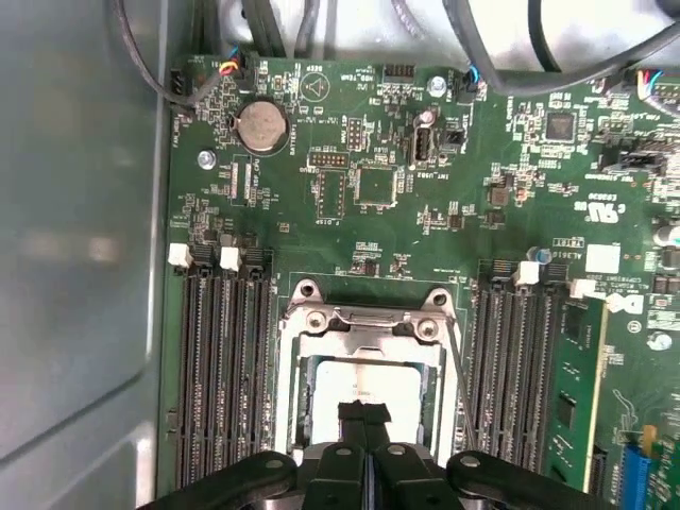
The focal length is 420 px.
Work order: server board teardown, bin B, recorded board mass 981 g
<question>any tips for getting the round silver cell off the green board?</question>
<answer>Ease it out of its holder gently with a non-metal tool so you don't short it or bend the contacts.</answer>
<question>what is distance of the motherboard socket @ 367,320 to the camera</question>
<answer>It's roughly 177 millimeters from the lens.</answer>
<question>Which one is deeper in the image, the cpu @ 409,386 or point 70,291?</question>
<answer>Probably the cpu @ 409,386.</answer>
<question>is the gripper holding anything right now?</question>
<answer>It doesn't look like it's holding anything, the black jaws look closed in front of the silver processor, though I can't tell if they're touching it.</answer>
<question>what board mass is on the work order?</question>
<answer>The work order lists the board mass as 981 g.</answer>
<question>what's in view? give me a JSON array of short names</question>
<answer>["green circuit board", "processor in metal frame", "black memory slots", "memory module", "coin cell battery", "cables", "metal case", "black gripper"]</answer>
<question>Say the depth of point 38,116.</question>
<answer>About 111 millimeters from the camera.</answer>
